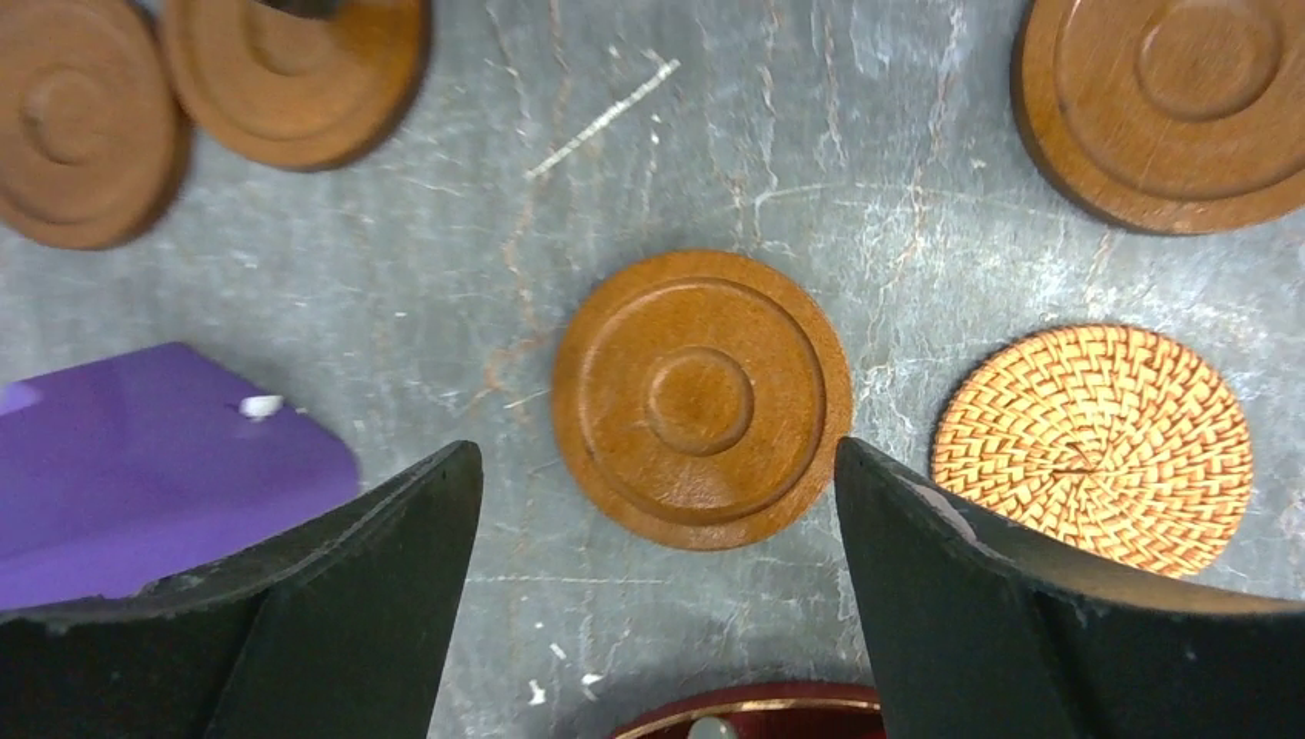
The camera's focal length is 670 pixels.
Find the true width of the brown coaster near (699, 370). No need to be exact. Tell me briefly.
I'd estimate 4 inches.
